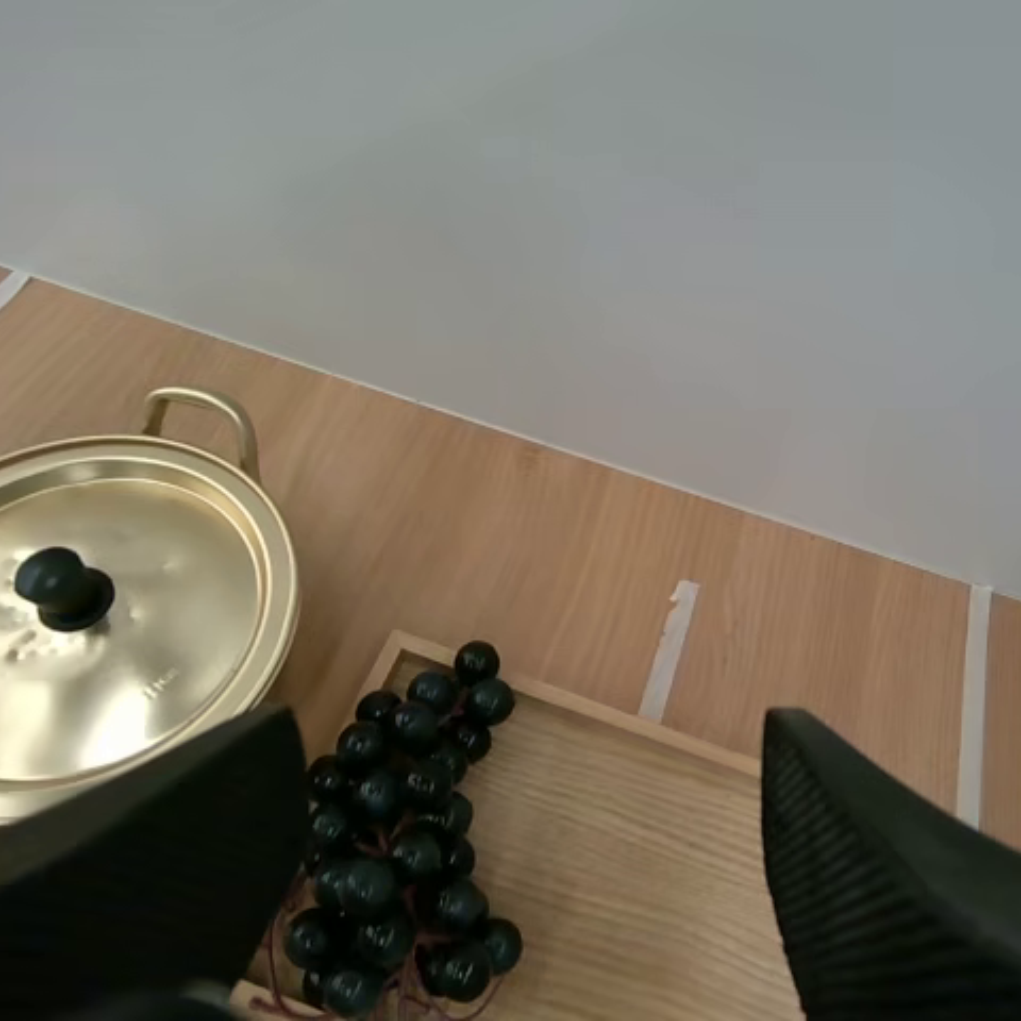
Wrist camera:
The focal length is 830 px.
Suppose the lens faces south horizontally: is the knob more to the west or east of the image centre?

east

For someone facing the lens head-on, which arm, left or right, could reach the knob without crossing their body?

right

